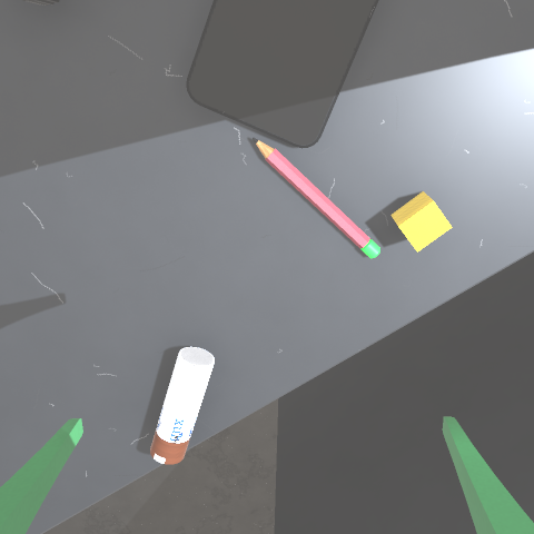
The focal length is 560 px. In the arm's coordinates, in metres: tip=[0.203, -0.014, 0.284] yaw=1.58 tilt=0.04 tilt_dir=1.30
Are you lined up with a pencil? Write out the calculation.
Pencil: pixel (318, 199)
Spot straight below the gripper: (278, 217)
Offset right in the picture ≈ 0.021 m
Offset up in the picture ≈ 0.011 m
Picture right, in the arm's axes = (cos(yaw), sin(yaw)) = (cos(1.58), sin(1.58)) = (-0.009, 1.000)
Picture up, in the arm's axes = (-sin(yaw), cos(yaw)) = (-1.000, -0.009)
Move = offset right × picture right + offset up × picture up = 0.021 × (-0.009, 1.000) + 0.011 × (-1.000, -0.009) = (-0.011, 0.021) m
New position = tip + move = (0.203, -0.014) + (-0.011, 0.021) = (0.192, 0.007) m
Distance to move = √((-0.011)² + 0.021²) = 0.024 m
Lined up (within 0.02 m)? 0.024 ≥ 0.02, so no
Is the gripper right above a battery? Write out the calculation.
Battery: pixel (181, 405)
Spot straight below the gripper: (278, 217)
Offset right in the picture ≈ -0.056 m
Offset up in the picture ≈ -0.105 m
Picture right, in the arm's axes = (cos(yaw), sin(yaw)) = (cos(1.58), sin(1.58)) = (-0.009, 1.000)
Picture up, in the arm's axes = (-sin(yaw), cos(yaw)) = (-1.000, -0.009)
Move = offset right × picture right + offset up × picture up = -0.056 × (-0.009, 1.000) + (-0.105) × (-1.000, -0.009) = (0.106, -0.055) m
New position = tip + move = (0.203, -0.014) + (0.106, -0.055) = (0.309, -0.069) m
Distance to move = √(0.106² + (-0.055)²) = 0.119 m
Lined up (within 0.02 m)? 0.119 ≥ 0.02, so no
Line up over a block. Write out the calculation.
Block: pixel (421, 220)
Spot straight below the gripper: (278, 217)
Offset right in the picture ≈ 0.074 m
Offset up in the picture ≈ 0.004 m
Picture right, in the arm's axes = (cos(yaw), sin(yaw)) = (cos(1.58), sin(1.58)) = (-0.009, 1.000)
Picture up, in the arm's axes = (-sin(yaw), cos(yaw)) = (-1.000, -0.009)
Move = offset right × picture right + offset up × picture up = 0.074 × (-0.009, 1.000) + 0.004 × (-1.000, -0.009) = (-0.005, 0.074) m
New position = tip + move = (0.203, -0.014) + (-0.005, 0.074) = (0.198, 0.060) m
Distance to move = √((-0.005)² + 0.074²) = 0.074 m
Lined up before the move (within 0.02 m)? 0.074 ≥ 0.02, so no
